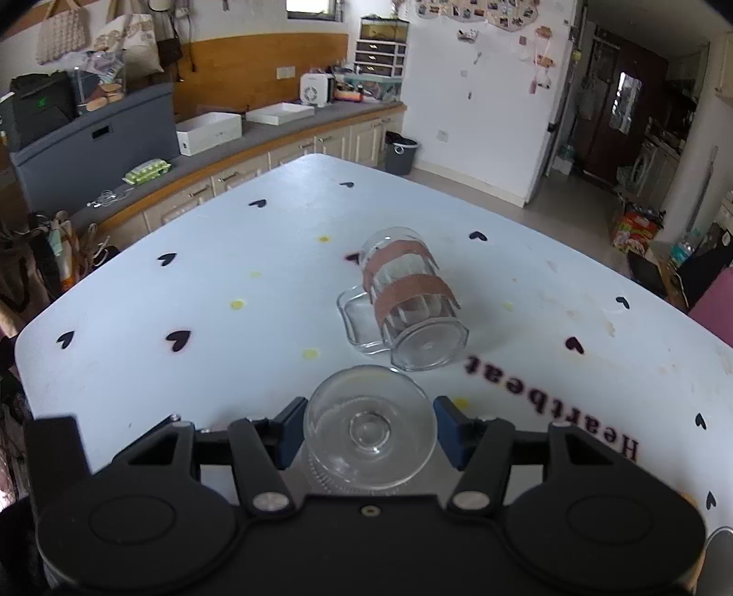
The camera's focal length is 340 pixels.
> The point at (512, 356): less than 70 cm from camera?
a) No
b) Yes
b
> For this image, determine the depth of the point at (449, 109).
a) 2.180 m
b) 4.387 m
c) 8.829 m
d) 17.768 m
a
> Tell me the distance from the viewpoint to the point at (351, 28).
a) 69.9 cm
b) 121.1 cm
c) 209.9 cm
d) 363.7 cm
c
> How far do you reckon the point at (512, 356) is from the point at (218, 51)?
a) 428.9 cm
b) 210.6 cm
b
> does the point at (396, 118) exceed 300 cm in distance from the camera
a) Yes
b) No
b
